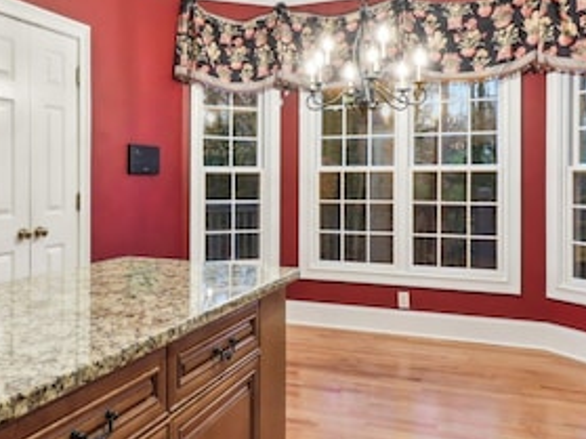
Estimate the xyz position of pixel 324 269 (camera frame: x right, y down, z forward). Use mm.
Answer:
(232, 403, 5314)

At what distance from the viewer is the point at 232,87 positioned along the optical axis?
509 cm

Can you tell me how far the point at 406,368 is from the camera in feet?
14.1

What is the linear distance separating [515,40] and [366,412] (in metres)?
2.79

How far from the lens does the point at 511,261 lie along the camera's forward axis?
4917mm

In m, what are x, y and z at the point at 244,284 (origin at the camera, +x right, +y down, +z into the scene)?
(-0.15, 0.19, 1.87)

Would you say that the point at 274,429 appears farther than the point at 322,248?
No

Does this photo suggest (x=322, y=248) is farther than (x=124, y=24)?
Yes

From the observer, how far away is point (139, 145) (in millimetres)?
4376

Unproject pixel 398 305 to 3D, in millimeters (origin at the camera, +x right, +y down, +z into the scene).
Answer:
(786, 661, 5173)

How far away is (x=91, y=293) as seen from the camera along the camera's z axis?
1.69 m

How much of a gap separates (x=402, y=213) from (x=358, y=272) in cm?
58

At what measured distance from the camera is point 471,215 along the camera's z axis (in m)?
5.04

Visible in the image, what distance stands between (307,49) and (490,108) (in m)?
1.44

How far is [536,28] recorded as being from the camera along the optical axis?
4.54 meters

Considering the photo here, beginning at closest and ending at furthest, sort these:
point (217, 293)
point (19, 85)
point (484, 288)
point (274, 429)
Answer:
point (217, 293) < point (274, 429) < point (19, 85) < point (484, 288)

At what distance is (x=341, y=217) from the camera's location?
5.34m

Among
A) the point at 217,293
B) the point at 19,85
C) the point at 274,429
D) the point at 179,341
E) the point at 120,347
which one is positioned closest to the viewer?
the point at 120,347

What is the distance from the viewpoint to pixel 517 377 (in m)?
4.18

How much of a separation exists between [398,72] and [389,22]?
4.42 ft

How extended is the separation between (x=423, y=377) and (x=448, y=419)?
27.1 inches

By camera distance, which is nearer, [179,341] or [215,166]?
[179,341]

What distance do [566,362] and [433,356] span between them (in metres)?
0.82
